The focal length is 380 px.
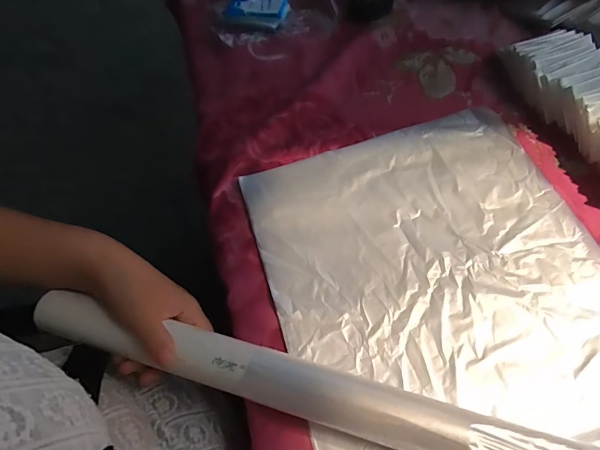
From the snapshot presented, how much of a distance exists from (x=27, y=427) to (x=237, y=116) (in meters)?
0.372

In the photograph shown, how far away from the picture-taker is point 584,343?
0.972 ft

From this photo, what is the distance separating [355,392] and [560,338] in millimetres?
185

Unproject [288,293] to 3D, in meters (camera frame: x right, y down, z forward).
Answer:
(-0.009, 0.064, 0.364)

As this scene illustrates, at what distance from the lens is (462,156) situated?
41.1cm

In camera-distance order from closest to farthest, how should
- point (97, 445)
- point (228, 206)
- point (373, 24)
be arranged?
point (97, 445) < point (228, 206) < point (373, 24)

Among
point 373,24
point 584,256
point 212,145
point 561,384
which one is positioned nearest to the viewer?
point 561,384

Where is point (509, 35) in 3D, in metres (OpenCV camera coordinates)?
(0.285, -0.258, 0.492)

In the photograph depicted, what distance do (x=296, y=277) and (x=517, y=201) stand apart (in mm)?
241

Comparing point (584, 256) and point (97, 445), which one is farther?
point (584, 256)

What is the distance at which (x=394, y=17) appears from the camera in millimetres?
543

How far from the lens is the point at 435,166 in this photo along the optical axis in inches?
16.16

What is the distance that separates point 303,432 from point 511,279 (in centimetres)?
22.5

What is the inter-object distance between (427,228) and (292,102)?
0.750 ft

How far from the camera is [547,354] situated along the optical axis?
0.298 m

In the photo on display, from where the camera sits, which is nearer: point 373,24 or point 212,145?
point 212,145

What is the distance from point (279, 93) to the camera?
48.8 cm

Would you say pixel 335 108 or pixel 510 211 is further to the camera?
pixel 335 108

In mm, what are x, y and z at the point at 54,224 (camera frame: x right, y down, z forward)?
(-202, 0, 349)

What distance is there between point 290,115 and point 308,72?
78 millimetres

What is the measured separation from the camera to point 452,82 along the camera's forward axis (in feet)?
1.544

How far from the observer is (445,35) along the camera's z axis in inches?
19.87

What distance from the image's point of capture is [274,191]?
1.390 ft
